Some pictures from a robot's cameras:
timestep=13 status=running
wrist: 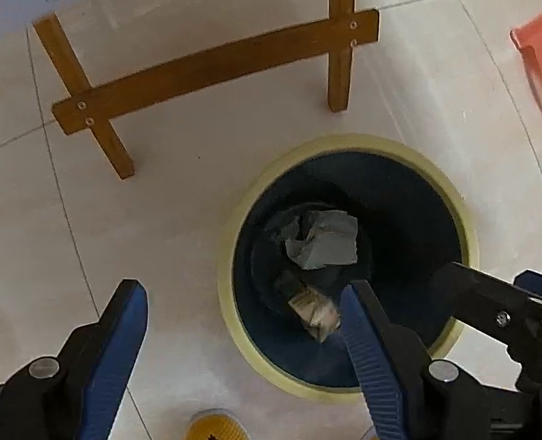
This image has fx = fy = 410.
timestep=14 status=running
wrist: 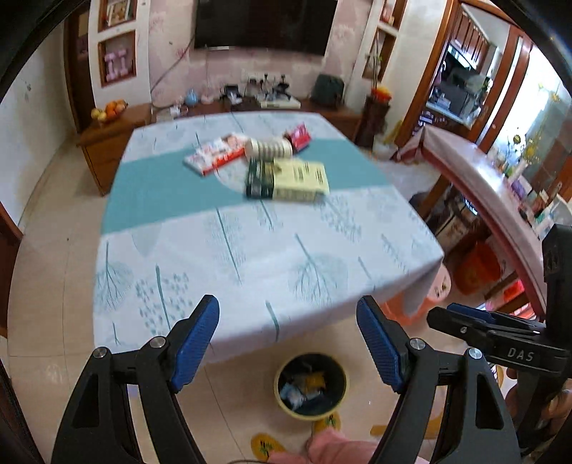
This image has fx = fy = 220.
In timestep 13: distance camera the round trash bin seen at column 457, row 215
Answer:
Its depth is about 0.356 m.
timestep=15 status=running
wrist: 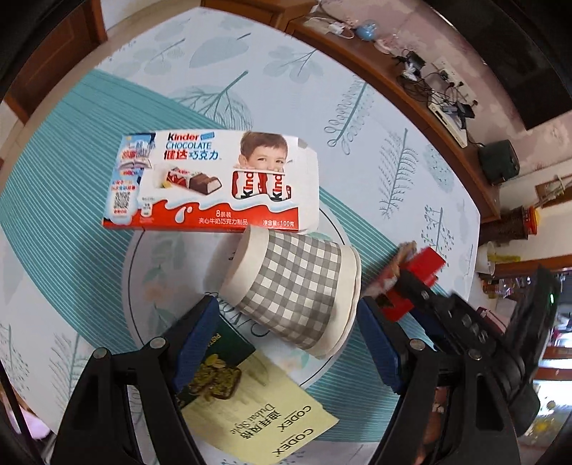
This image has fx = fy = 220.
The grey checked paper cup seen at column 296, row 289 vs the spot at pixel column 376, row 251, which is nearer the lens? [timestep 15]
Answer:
I'd say the grey checked paper cup seen at column 296, row 289.
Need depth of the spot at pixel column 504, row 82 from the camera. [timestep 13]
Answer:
0.642 m from the camera.
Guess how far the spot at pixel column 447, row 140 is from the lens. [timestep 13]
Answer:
The depth is 0.624 m.
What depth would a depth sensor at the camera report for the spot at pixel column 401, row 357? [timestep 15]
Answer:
I'd estimate 0.068 m.
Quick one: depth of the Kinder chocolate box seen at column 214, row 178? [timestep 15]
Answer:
Looks like 0.153 m.
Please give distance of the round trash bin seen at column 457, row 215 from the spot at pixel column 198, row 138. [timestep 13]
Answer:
approx 0.387 m
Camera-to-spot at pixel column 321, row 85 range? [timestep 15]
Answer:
Somewhere near 0.216 m.
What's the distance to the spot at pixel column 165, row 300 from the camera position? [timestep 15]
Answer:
0.144 m.
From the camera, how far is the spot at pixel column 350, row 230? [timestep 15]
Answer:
0.199 m or so.
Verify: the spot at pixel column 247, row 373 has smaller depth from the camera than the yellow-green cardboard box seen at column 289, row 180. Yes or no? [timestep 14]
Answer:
no
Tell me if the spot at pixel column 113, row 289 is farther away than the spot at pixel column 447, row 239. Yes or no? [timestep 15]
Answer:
no
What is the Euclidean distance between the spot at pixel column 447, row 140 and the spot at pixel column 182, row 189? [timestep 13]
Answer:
Looks like 0.429 m.
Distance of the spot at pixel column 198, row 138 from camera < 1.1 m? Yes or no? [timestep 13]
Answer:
yes
